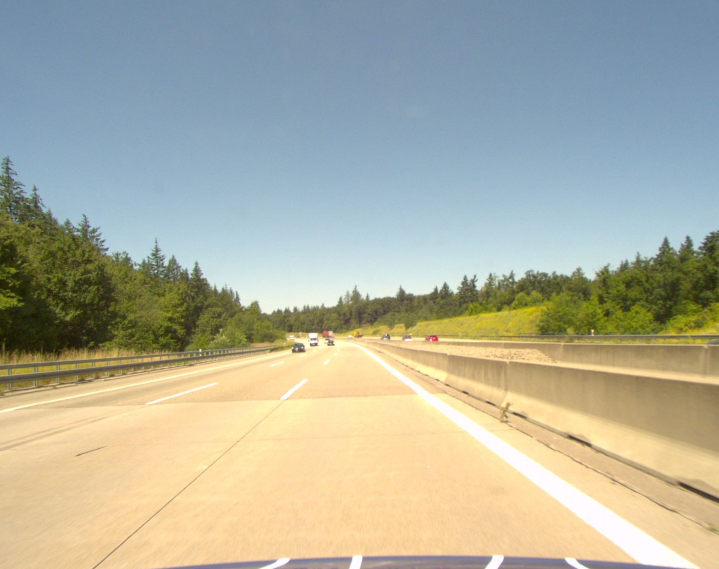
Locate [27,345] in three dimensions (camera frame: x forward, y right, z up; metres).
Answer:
(24.56, -19.86, -3.72)

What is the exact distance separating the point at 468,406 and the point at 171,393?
1088 centimetres

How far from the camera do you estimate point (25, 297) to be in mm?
25791

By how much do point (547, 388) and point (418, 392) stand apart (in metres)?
6.64

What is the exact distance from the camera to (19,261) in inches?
949

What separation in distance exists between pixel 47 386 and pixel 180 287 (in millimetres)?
47165

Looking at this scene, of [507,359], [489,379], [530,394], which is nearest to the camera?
[530,394]

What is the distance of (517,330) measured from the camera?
234 ft

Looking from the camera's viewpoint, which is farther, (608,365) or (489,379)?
(608,365)

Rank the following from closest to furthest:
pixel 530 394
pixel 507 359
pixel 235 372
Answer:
pixel 530 394, pixel 507 359, pixel 235 372

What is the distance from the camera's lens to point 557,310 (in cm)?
6175

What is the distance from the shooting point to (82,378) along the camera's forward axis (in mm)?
20644

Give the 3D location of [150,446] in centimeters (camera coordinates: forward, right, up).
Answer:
(683, -361, -279)

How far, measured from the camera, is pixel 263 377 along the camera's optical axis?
20512mm

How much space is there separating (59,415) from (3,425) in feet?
4.31

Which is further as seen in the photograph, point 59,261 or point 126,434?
point 59,261

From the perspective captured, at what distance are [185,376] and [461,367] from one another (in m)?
17.3

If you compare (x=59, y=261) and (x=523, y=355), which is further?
(x=59, y=261)

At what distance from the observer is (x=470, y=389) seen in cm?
1086

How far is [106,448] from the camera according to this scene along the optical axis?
672 centimetres

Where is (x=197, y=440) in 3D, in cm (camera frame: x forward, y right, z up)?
(707, -289, -279)

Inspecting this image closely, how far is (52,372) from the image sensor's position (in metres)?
19.5

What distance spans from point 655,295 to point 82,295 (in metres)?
90.7
